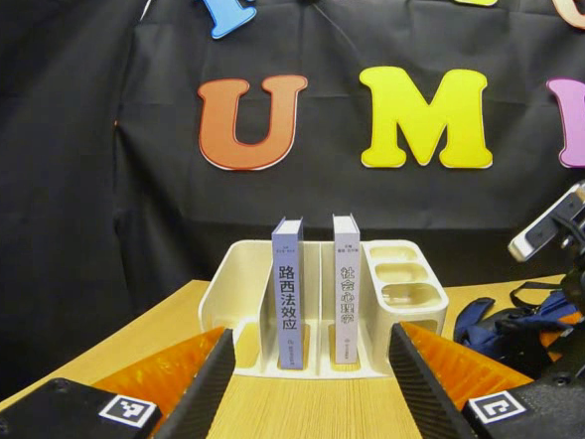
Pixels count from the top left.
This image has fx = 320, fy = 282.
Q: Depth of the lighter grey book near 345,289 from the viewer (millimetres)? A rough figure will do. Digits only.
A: 411
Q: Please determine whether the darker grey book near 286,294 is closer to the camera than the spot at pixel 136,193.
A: yes
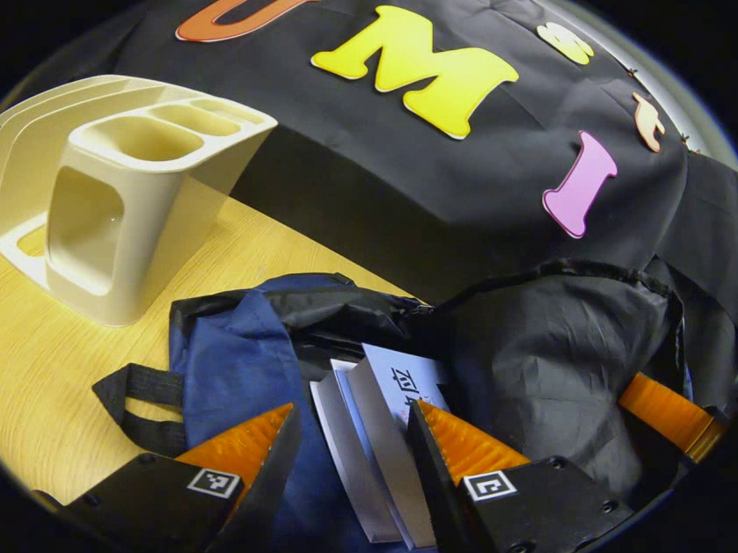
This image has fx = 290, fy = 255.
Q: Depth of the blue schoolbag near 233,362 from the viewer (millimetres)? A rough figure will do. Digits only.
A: 172
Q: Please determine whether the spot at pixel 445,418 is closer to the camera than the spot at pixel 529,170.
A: yes
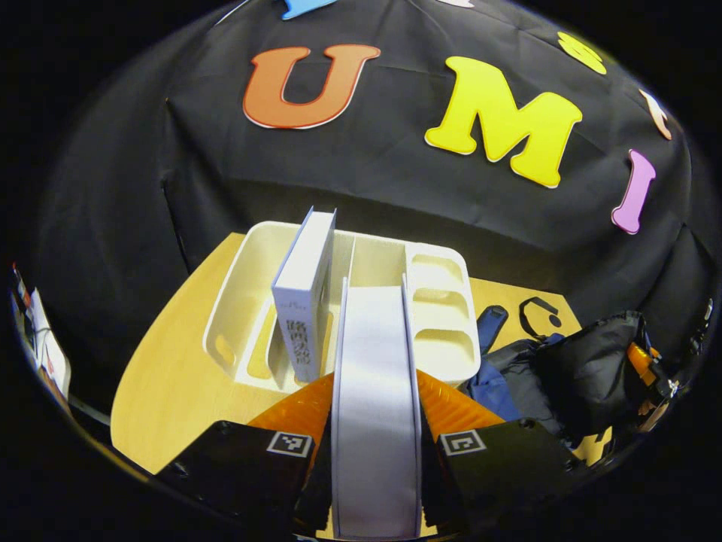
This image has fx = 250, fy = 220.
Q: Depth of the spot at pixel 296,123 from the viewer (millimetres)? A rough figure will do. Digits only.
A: 416
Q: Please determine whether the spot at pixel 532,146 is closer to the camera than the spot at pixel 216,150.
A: yes
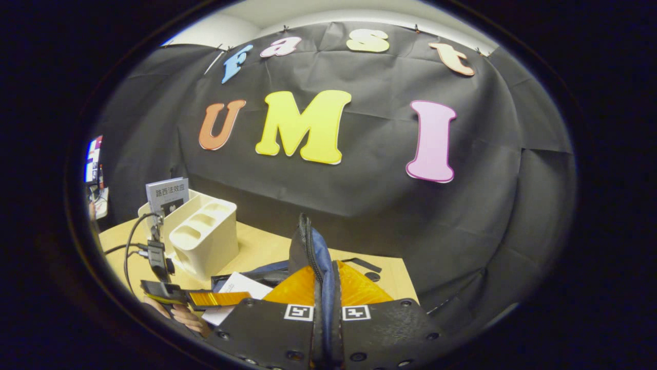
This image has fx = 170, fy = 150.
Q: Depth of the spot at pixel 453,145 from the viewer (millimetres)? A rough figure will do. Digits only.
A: 382
